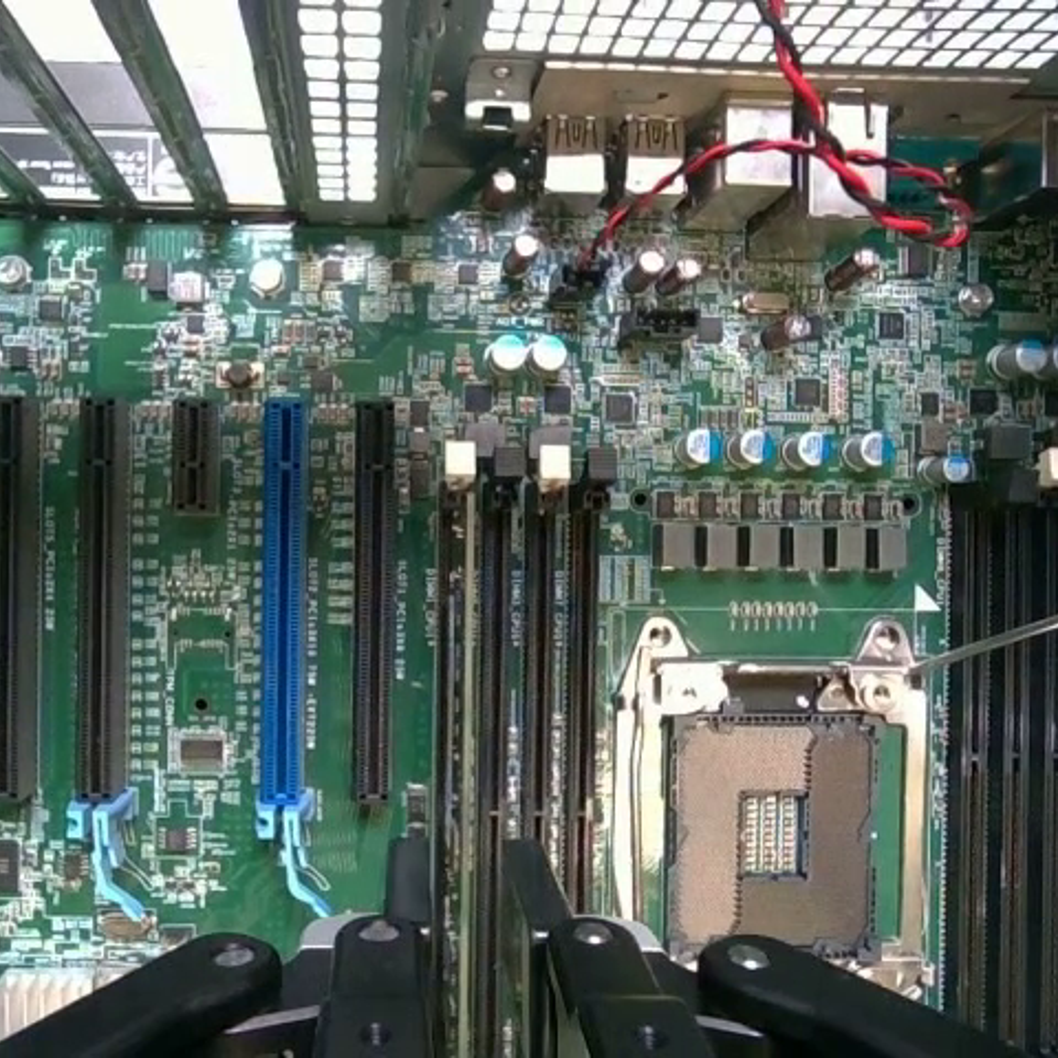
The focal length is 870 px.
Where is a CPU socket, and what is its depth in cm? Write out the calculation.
Pixel: (774, 821)
Edges: (613, 805), (926, 805)
Size in the image = 926 - 613 = 313 px
Actual size ≈ 7.8 cm
Distance from the camera = focal length * actual size / size in the image = 870 * 7.8 / 313 = 21.7 cm
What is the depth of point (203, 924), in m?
0.203
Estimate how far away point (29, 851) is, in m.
0.200
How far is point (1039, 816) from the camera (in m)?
0.210
